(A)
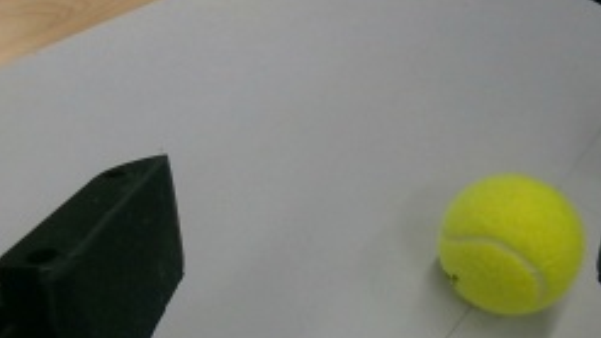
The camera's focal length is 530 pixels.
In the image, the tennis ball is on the right.
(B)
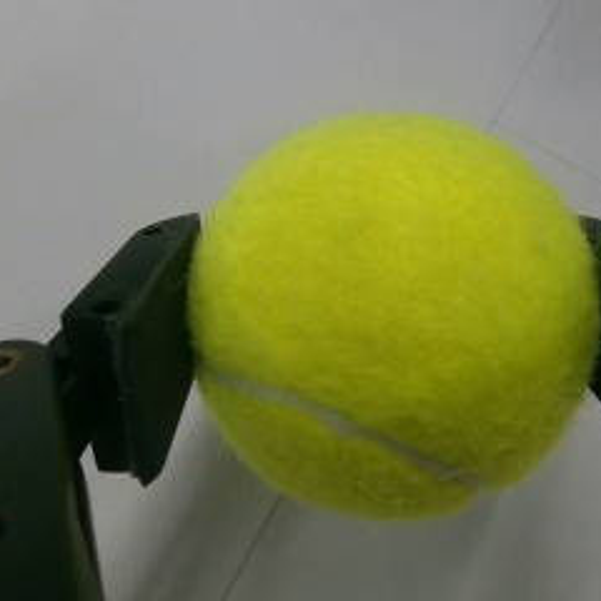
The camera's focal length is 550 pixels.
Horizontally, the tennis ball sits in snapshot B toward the right.
